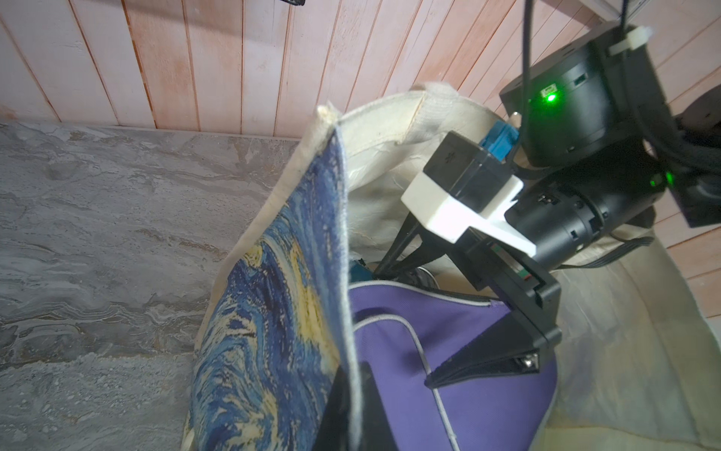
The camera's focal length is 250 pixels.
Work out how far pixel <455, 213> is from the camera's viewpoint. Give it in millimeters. 122
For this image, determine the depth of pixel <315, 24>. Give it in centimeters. 39.5
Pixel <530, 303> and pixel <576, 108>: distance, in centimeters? 10.4
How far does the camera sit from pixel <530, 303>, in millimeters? 147
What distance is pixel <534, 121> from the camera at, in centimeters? 15.1
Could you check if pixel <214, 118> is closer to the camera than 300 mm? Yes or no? no
